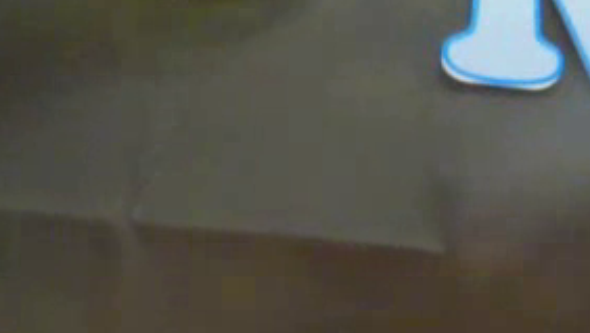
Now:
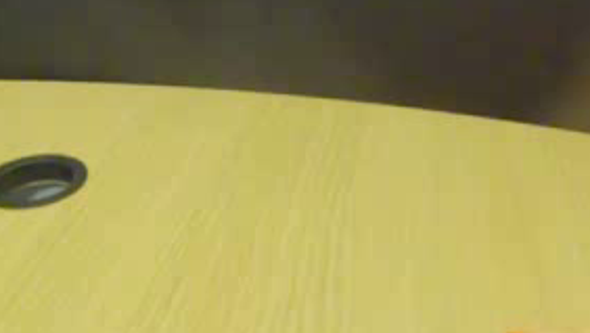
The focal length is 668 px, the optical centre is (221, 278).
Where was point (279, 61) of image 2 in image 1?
out of view
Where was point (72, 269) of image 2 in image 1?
out of view
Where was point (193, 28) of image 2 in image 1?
out of view
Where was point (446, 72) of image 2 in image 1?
out of view
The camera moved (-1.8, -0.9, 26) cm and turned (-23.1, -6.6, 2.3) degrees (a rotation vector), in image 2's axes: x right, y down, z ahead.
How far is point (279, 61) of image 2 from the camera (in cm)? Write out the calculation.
Same point in image 1: out of view, so can't triangulate
Depth by eye ≈ 44.2 cm
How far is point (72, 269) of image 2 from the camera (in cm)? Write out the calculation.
Same point in image 1: out of view, so can't triangulate
Depth by eye ≈ 27.0 cm
